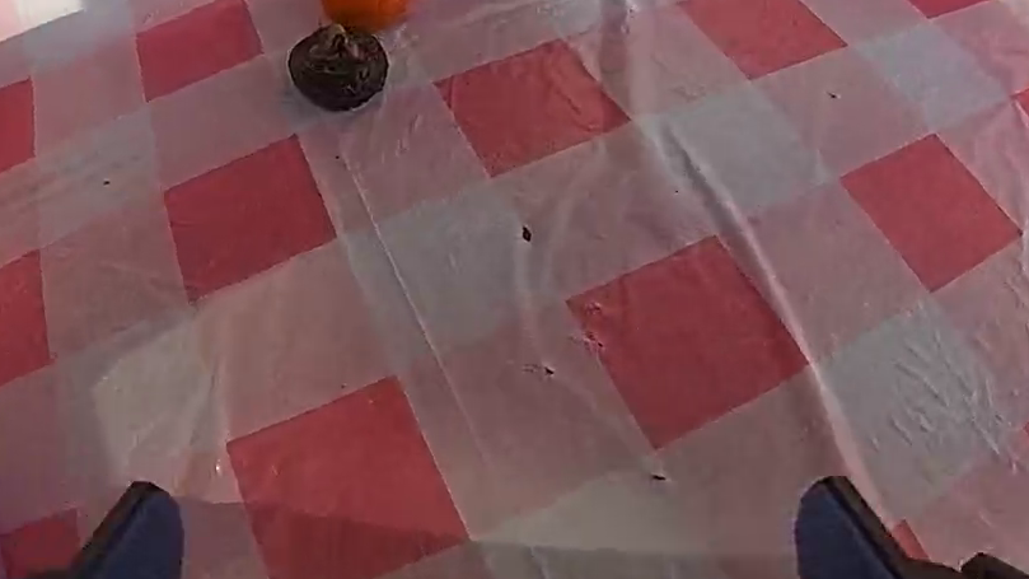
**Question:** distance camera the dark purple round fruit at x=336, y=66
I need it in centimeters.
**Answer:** 28.5 centimeters.

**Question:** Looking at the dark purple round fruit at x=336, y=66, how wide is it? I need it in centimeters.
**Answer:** I'd put it at 3.6 centimeters.

